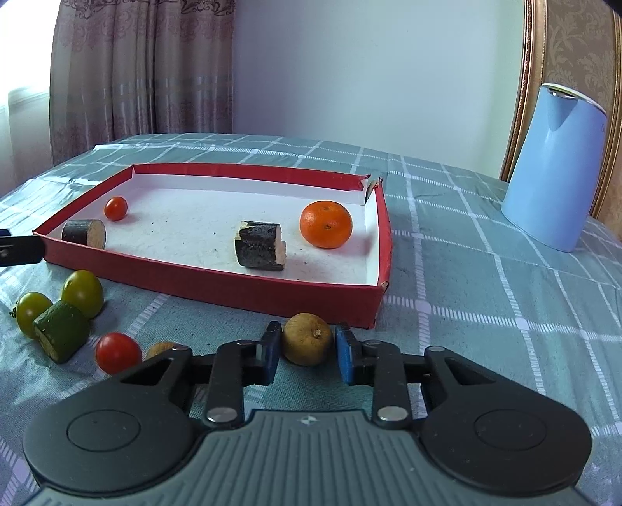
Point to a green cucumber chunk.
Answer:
(62, 337)

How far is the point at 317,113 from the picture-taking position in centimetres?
111.3

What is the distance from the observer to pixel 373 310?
0.171 meters

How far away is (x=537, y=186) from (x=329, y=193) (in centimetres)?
30.7

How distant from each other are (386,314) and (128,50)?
112.9 centimetres

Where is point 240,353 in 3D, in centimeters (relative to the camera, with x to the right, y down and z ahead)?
(-2.3, 3.1, 9.1)

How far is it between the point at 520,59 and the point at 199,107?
4.405ft

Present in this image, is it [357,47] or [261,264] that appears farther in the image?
[357,47]

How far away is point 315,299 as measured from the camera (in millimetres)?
169

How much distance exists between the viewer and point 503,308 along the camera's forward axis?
0.664ft

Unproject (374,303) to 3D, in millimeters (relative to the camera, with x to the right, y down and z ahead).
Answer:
(39, 26, 168)

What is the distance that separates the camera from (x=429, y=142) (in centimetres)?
95.7

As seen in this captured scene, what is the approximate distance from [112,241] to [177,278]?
126 millimetres

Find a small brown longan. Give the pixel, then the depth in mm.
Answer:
(307, 345), 134 mm

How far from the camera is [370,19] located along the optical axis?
2.632ft

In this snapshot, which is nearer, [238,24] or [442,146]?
[442,146]

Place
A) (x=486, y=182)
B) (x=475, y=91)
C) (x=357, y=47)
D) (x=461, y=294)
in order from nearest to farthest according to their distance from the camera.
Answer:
1. (x=461, y=294)
2. (x=486, y=182)
3. (x=475, y=91)
4. (x=357, y=47)

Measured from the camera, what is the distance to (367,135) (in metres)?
1.064

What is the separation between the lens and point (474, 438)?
4.4cm
